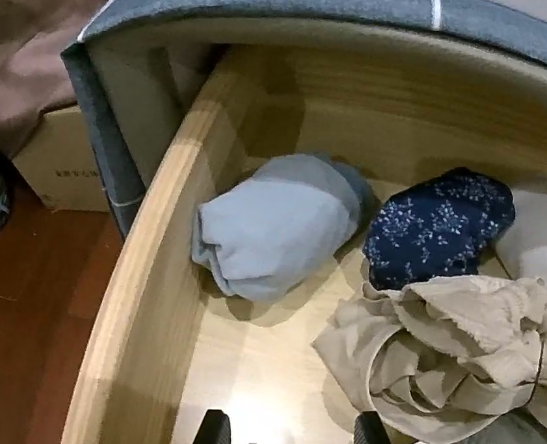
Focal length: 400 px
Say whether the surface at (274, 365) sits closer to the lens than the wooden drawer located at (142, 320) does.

No

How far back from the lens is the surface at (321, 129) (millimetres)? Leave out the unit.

288

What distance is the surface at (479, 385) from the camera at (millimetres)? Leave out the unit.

130

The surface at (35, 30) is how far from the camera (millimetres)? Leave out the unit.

520

